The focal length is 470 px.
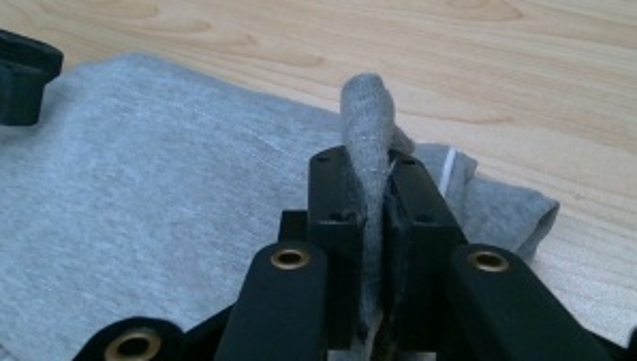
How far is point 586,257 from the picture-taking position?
15.8 cm

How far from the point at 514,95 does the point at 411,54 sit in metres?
0.05

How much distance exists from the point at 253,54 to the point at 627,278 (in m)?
0.20

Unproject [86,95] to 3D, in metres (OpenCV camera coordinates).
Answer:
(-0.096, -0.035, 0.192)

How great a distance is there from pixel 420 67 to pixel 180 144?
0.392ft

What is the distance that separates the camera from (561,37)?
209 mm

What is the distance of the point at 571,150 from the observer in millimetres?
180

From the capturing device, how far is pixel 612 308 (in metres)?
0.15

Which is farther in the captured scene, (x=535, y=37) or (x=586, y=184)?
(x=535, y=37)

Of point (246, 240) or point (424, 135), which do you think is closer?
point (246, 240)

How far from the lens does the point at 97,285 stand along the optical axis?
0.15m

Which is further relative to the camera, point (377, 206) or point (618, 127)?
point (618, 127)

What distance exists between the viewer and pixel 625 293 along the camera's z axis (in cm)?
15.0

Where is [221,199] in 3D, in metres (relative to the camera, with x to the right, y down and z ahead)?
(-0.030, 0.006, 0.145)

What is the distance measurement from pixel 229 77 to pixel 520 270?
0.684 ft

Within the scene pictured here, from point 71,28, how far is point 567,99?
310 mm

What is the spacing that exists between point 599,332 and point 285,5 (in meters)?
0.23

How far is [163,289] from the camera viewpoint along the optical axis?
136 millimetres

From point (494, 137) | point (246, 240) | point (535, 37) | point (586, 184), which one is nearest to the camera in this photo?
point (246, 240)

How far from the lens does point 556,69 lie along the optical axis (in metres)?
0.20

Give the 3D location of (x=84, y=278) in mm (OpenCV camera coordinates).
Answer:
(-76, 32, 151)

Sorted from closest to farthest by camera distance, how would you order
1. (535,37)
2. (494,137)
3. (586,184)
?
(586,184) < (494,137) < (535,37)

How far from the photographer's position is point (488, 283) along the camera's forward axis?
0.07 metres
